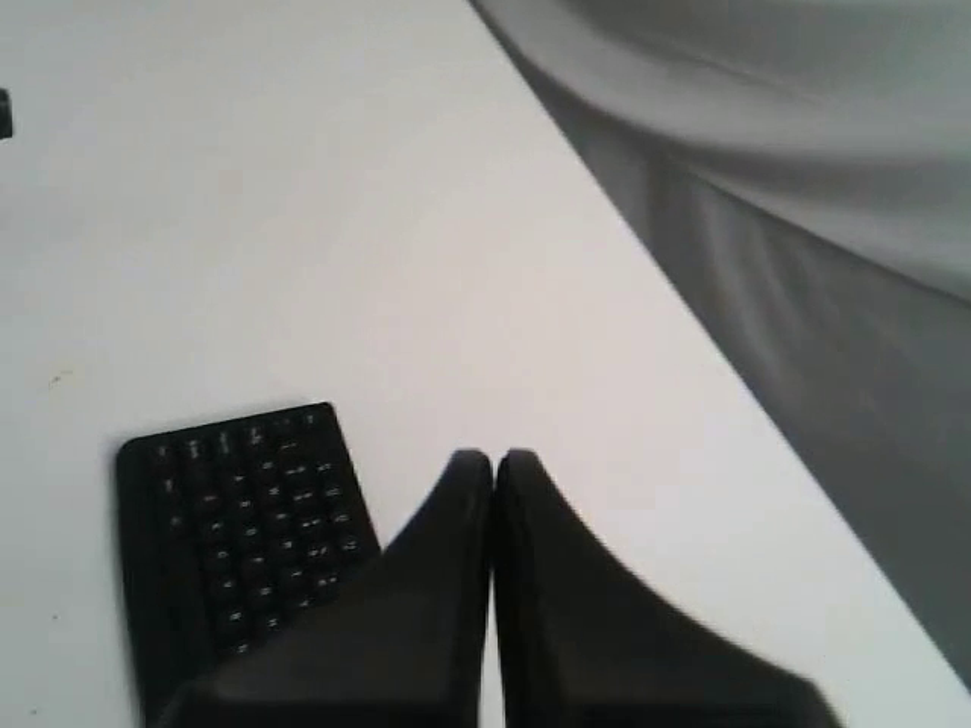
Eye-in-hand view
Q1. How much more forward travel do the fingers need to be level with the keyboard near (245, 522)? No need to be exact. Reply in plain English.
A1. I'd say 0.30 m.

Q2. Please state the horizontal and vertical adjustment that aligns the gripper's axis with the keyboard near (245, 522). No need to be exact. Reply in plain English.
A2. Go 0.15 m left and 0.20 m down.

